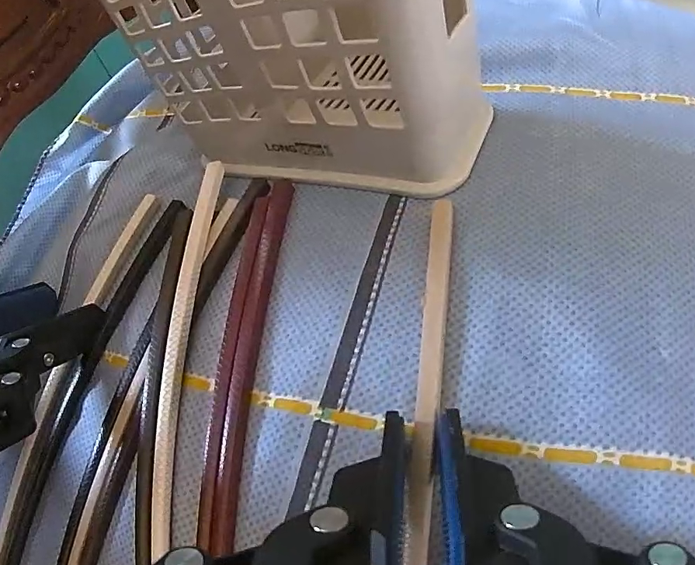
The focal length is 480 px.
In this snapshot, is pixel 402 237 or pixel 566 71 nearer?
pixel 402 237

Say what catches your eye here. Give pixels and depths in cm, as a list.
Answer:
- pale cream chopstick (435, 298): 14.7 cm

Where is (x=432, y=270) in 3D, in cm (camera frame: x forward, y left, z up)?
(15.2, -2.7, 0.4)

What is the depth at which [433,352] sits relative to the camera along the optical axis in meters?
0.137

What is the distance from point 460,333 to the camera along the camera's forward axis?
0.458ft

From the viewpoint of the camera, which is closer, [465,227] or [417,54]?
[417,54]

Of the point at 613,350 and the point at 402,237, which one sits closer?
the point at 613,350

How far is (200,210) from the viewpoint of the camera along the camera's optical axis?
0.626 feet

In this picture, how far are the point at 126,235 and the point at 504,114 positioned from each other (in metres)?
0.177

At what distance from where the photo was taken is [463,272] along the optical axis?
0.495 ft

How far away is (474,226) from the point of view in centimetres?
15.9

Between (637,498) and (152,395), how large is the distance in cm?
15.6

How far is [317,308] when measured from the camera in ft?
0.521

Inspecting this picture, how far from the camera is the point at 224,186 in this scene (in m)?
0.211

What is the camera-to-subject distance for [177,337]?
0.165m

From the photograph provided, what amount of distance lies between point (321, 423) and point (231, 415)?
30 millimetres

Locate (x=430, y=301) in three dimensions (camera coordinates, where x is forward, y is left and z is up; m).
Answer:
(0.147, -0.026, -0.006)

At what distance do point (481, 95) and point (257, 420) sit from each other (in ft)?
0.490
